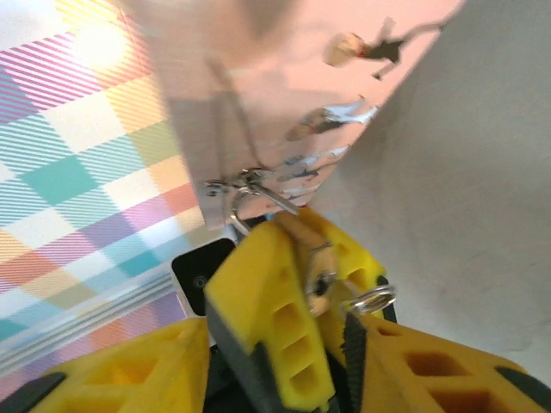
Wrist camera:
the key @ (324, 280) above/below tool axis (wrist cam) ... Up 0.001 m
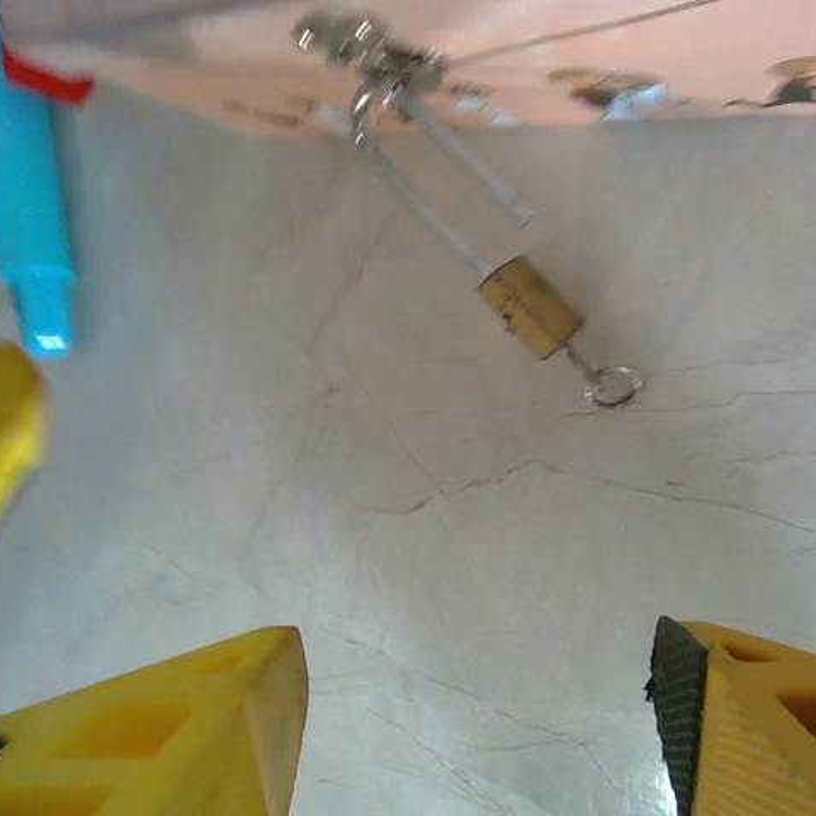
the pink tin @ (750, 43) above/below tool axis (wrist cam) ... Up 0.079 m
